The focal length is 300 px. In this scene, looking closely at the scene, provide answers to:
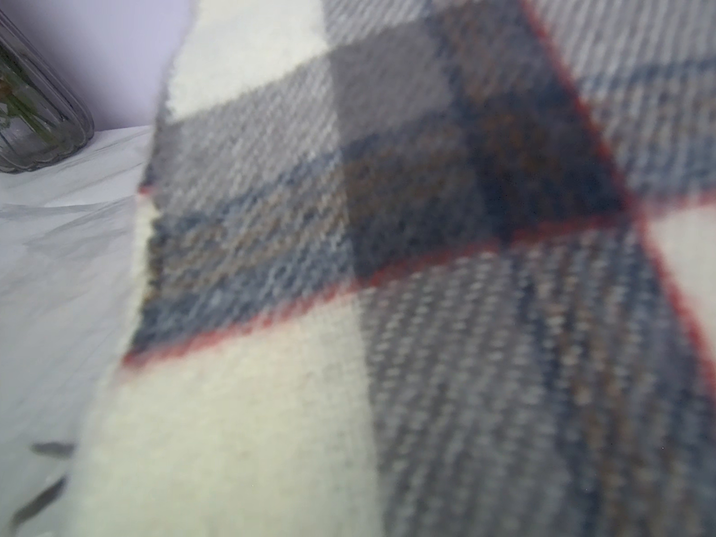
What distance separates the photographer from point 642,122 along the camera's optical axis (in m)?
0.051

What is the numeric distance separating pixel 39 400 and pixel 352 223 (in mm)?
201

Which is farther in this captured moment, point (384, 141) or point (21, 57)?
point (21, 57)

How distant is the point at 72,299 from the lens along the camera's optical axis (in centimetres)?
19.9

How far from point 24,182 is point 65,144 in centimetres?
4.9

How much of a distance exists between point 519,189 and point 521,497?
4.6cm

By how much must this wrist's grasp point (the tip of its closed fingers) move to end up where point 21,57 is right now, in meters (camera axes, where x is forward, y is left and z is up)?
(0.177, 0.302, 0.224)

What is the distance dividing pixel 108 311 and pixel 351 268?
203 millimetres

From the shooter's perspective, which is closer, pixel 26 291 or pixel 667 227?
pixel 667 227

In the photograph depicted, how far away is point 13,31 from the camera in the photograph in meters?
0.272

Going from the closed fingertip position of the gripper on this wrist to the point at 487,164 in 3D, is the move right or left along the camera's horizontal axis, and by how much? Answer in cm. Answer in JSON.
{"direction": "right", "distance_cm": 2.1}

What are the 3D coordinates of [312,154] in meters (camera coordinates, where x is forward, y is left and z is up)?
(0.066, 0.010, 0.024)

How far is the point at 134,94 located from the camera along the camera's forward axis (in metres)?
0.344

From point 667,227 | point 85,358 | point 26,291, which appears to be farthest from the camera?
point 26,291

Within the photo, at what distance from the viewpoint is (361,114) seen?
2.59 inches

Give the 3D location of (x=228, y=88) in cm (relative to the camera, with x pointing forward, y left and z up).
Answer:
(8.0, 3.4, 4.4)

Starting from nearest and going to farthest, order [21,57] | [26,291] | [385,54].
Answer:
[385,54] → [26,291] → [21,57]

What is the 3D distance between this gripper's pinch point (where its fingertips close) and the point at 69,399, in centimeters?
16.1

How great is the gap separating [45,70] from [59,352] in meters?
0.282

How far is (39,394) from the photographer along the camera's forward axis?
6.31 inches

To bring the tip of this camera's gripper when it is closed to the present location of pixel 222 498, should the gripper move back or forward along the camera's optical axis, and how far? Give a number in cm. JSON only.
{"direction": "back", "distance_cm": 4.4}

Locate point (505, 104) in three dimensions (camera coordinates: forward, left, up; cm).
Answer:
(5.9, -3.0, 3.1)

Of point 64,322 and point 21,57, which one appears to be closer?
point 64,322

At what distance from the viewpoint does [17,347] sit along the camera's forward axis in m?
0.179

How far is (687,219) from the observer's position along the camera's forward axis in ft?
0.151

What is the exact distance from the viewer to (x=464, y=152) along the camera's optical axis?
0.191 feet

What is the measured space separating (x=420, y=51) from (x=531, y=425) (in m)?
0.072
